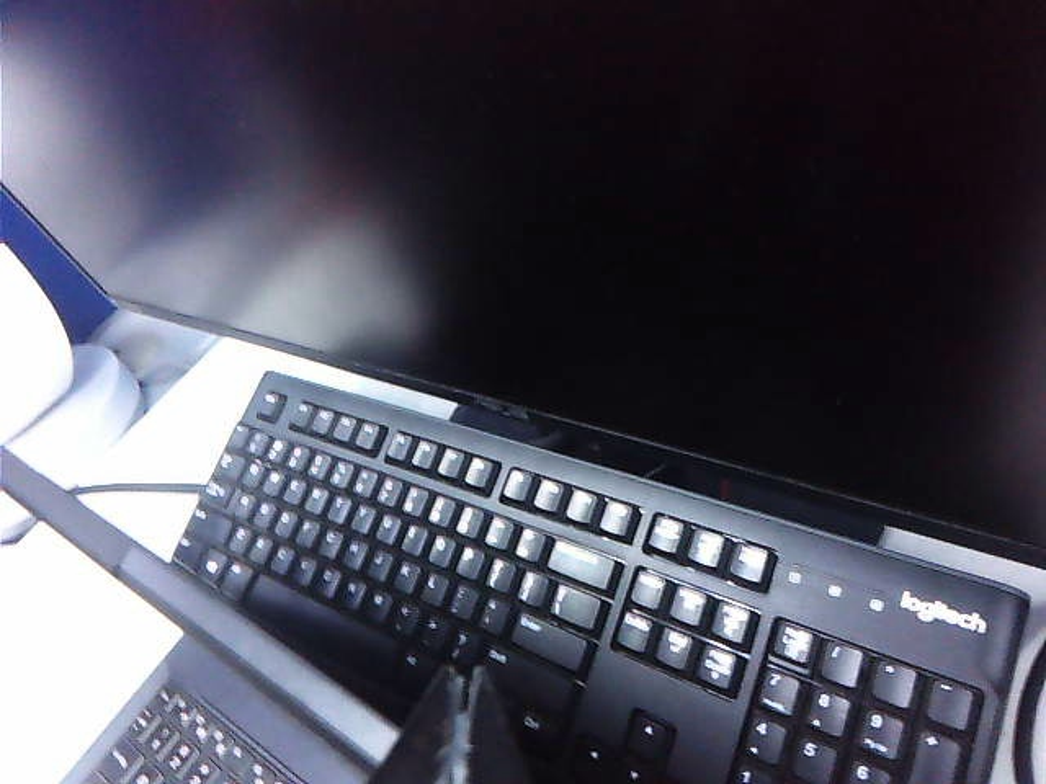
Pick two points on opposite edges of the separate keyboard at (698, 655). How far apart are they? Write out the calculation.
Physical span: about 44.6 cm
Opposite edges: (197, 506), (995, 744)
Apparent span = sqrt((995 - 197)^2 + (744 - 506)^2) = 833 px
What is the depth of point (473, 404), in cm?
33.5
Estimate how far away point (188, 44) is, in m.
0.223
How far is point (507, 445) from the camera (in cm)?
40.3
